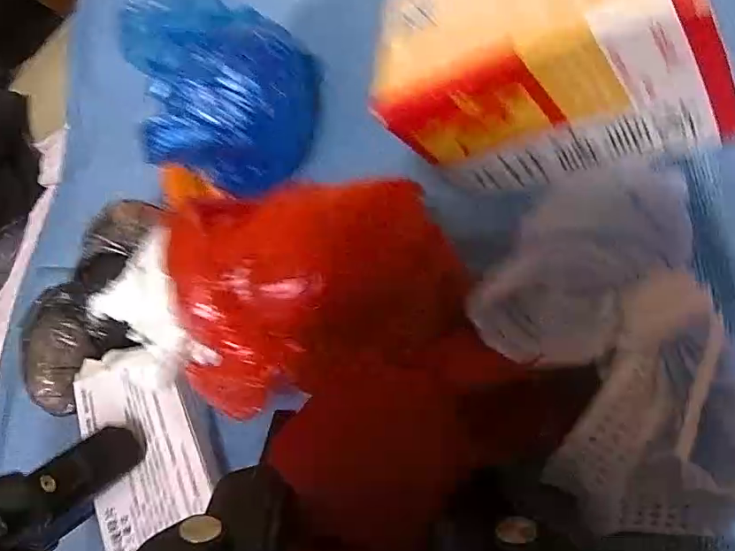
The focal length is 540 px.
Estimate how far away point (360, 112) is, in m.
0.213
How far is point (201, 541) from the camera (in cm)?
7.6
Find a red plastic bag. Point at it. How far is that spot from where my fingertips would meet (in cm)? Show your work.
Where the fingertips would meet: at (355, 431), depth ≈ 12.9 cm
Red plastic bag: at (299, 283), depth ≈ 12.0 cm
Forward = object depth − fingertip depth = 12.0 − 12.9 = -0.9 cm
Right of the fingertips ≈ -1.3 cm
Down from the fingertips ≈ -3.6 cm
Straight-line distance = √(forward² + right² + down²) = √((-0.9)² + (-1.3)² + (-3.6)²) = 3.9 cm
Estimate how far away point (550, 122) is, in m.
0.115
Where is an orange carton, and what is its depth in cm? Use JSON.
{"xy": [564, 51], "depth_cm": 9.4}
